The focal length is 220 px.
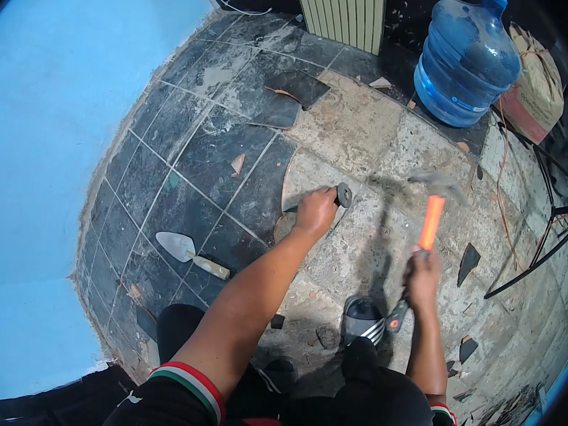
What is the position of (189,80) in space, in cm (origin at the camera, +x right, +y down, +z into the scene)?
(-42.2, -61.2, 80.5)

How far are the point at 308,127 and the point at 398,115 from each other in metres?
0.301

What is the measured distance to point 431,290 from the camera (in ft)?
1.059

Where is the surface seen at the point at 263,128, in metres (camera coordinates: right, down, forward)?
(-0.064, -0.277, 0.679)

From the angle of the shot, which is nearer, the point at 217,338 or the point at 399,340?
the point at 217,338

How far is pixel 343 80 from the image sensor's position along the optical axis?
0.625 meters

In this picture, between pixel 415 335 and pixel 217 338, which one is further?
pixel 415 335

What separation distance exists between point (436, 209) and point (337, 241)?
0.295 m

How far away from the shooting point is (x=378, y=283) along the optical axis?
55.7 centimetres

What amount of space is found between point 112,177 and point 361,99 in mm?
1214

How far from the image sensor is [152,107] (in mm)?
858

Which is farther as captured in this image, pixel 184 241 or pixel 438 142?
pixel 184 241

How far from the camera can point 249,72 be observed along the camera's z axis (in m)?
0.713

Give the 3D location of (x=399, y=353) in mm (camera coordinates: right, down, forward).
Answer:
(370, 434, 513)

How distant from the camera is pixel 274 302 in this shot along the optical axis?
1.127 ft

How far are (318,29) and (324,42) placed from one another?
2.65 inches

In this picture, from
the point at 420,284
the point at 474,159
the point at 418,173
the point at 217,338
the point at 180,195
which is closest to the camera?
the point at 217,338

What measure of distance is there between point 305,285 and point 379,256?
0.742ft

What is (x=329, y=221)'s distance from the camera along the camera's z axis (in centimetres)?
47.0

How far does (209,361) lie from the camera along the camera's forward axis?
207mm

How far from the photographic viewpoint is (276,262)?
380 mm

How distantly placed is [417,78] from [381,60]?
0.164 metres

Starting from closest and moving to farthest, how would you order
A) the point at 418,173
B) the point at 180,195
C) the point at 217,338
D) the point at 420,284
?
1. the point at 217,338
2. the point at 420,284
3. the point at 418,173
4. the point at 180,195
